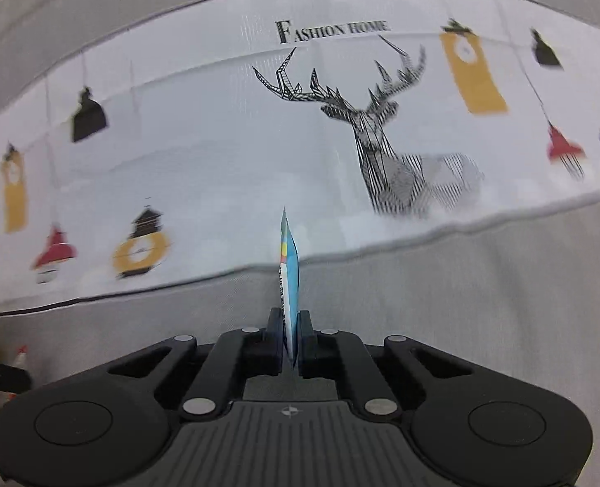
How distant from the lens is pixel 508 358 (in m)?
0.149

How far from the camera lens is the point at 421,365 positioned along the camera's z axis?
7.3cm

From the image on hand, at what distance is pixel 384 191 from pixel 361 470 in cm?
23.4

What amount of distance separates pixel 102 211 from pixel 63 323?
125 mm

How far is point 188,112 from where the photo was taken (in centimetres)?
27.7

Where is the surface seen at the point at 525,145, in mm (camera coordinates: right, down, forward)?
(247, -107, 259)

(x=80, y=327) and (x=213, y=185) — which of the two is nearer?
(x=80, y=327)

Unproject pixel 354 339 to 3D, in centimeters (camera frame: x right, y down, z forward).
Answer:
(1.7, 3.0, 9.3)

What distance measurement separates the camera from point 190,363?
8.0cm

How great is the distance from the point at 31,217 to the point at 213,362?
0.394m

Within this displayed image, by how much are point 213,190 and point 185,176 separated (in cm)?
3.5

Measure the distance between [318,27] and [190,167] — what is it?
0.663 ft

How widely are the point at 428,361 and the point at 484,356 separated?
0.372ft

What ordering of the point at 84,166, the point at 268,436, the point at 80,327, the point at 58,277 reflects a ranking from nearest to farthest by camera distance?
1. the point at 268,436
2. the point at 80,327
3. the point at 58,277
4. the point at 84,166

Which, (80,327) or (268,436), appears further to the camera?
(80,327)

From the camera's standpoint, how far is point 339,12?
0.267m

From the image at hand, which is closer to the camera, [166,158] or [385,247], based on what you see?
[385,247]

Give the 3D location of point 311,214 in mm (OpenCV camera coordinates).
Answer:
(10, -24, 250)

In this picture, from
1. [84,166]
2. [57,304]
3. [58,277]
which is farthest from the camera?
[84,166]

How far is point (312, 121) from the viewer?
0.273 metres

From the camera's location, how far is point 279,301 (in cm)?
20.7

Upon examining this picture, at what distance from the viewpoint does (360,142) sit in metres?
0.266

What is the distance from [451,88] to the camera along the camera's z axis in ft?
0.893
